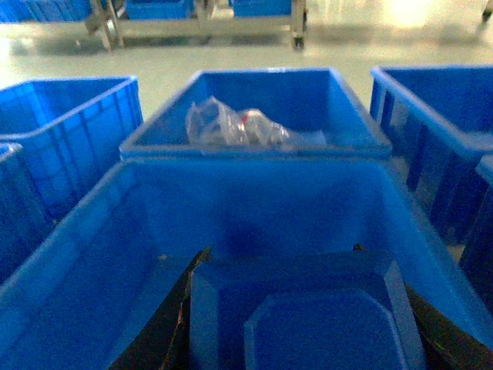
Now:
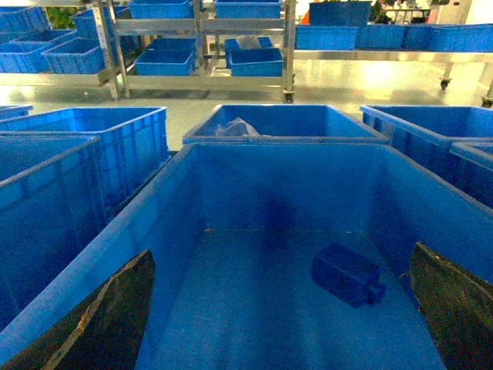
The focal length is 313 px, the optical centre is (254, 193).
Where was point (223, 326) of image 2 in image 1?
out of view
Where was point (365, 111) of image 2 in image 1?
[376, 77]
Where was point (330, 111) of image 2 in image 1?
[331, 80]
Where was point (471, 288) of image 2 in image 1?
on the gripper
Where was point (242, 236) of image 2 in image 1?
hidden
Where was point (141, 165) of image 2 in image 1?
[103, 156]
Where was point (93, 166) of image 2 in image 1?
[15, 186]
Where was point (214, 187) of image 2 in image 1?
[162, 212]
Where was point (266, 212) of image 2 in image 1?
[230, 239]
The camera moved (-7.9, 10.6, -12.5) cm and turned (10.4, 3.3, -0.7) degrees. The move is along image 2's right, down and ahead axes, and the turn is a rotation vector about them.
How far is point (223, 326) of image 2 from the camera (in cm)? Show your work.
Match in image 1: out of view, so can't triangulate
Depth ≈ 36.1 cm
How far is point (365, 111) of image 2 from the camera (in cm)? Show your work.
Match in image 1: (376, 77)
Lens distortion: small
Without the rotation = (376, 77) rotated by (-10.4, -3.3, 0.7) degrees = (351, 141)
Disparity in y = 141 - 111 = 30 px
Pixels from centre = 141 - 193 = -52 px
Depth = (focal length × move down - pixels from centre × move ahead) / disparity = (313 × 10.6 - (-52) × (-12.5)) / 30 = (3317.8 - 650) / 30 = 2667.8 / 30 = 88.9 cm
